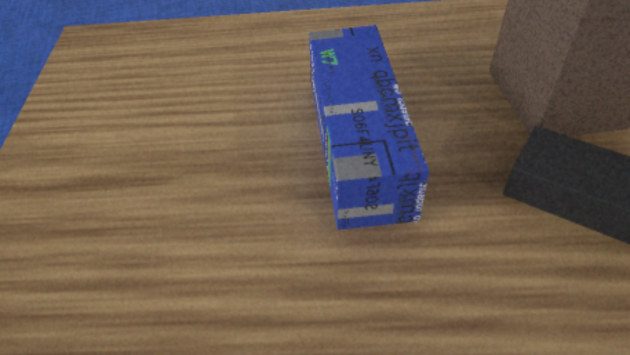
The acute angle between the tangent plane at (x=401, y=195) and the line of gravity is 0 deg.
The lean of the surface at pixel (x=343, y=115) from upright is 90 deg.
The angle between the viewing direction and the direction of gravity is 42 deg.
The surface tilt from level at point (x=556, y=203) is 90 deg.
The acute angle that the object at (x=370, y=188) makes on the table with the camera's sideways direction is 83 deg.
